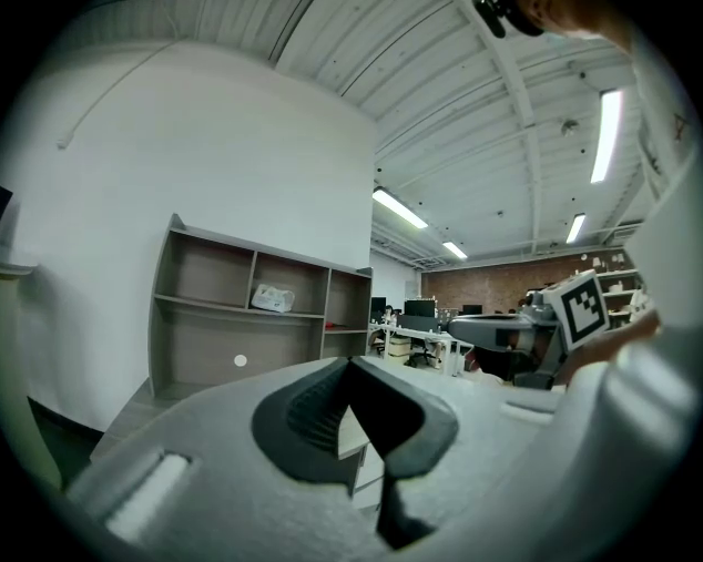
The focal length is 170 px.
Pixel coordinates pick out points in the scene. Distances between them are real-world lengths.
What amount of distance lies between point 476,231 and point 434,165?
2214mm

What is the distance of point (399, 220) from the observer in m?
3.210

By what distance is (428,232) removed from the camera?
337.2 centimetres

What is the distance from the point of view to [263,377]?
0.077 metres

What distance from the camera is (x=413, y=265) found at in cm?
506.3

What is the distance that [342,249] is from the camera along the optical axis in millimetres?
918

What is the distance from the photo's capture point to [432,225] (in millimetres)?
3243

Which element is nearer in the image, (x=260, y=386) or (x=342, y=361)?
(x=260, y=386)

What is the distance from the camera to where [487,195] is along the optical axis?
2.029 metres

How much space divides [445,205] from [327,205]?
2.582 m

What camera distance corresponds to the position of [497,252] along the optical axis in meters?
3.900

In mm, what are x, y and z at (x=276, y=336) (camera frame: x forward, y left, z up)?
(674, 325, -242)

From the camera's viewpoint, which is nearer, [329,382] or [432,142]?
[329,382]

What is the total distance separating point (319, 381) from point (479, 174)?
279.7 centimetres

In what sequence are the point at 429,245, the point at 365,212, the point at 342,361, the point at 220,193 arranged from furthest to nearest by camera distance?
the point at 429,245
the point at 365,212
the point at 220,193
the point at 342,361

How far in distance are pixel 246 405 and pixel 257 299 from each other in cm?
60.7

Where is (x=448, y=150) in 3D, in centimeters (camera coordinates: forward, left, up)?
(147.8, -112.6, 151.7)

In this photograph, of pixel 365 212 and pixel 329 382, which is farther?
pixel 365 212

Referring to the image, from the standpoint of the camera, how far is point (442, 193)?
2.253m

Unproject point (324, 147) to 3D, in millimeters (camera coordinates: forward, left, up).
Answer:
(883, 172, 842)

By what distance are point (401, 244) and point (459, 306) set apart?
2.875m

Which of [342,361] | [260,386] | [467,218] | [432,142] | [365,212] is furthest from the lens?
[467,218]

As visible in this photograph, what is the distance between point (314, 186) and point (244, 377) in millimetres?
985
